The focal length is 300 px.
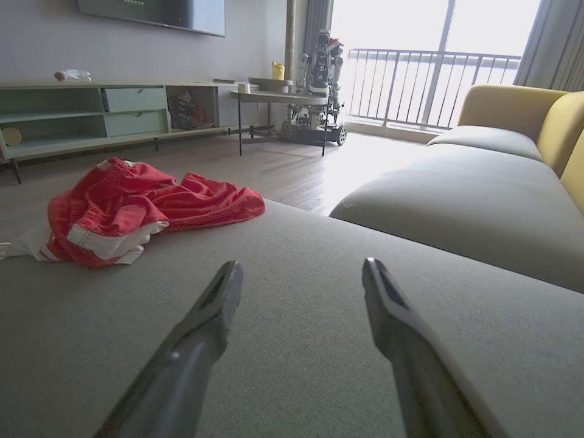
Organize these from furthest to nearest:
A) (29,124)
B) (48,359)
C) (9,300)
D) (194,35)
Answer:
(194,35), (29,124), (9,300), (48,359)

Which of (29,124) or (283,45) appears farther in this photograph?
(283,45)

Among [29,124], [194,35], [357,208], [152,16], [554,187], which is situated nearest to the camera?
[357,208]

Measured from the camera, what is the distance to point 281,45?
3682mm

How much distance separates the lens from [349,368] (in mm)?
237

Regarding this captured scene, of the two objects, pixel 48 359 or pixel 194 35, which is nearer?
pixel 48 359

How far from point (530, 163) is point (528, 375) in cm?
131.7

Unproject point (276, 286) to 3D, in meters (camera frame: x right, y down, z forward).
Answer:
(-0.017, 0.076, 0.333)

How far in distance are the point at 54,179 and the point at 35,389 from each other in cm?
199.0

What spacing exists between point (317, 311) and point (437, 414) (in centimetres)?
24.6

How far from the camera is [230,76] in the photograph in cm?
319.5

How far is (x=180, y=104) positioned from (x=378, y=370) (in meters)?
2.854

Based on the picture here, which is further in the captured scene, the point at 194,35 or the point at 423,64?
the point at 423,64

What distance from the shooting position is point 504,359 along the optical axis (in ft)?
0.812

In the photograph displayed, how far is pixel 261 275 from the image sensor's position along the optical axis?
35.2cm

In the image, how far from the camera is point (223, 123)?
9.004 feet

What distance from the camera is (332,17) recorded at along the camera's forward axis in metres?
3.888

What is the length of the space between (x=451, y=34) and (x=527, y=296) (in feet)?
13.213

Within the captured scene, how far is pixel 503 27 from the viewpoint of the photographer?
10.241 feet

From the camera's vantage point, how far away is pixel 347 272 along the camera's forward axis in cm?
36.3

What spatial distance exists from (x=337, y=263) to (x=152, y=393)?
335 millimetres

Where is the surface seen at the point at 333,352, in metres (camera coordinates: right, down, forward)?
(0.036, 0.116, 0.252)

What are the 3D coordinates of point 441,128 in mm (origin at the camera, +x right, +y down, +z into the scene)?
(1816, -1090, 3679)
